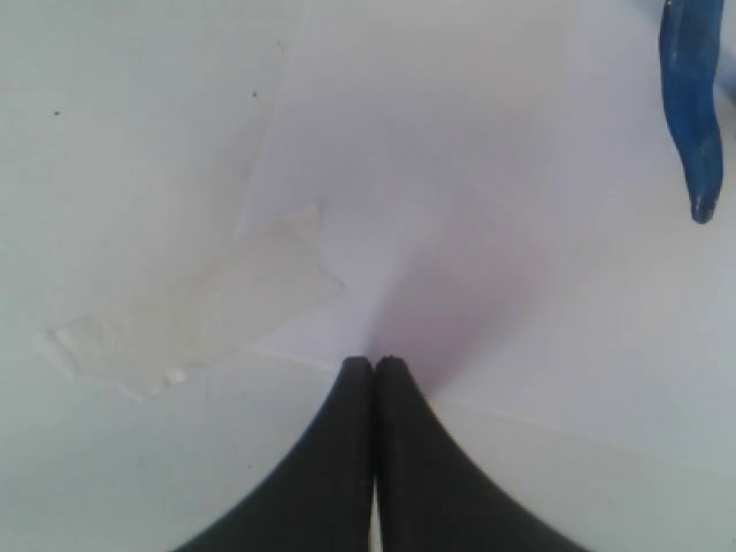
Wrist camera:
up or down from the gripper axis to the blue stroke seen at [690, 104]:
up
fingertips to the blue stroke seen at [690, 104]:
4.6 in
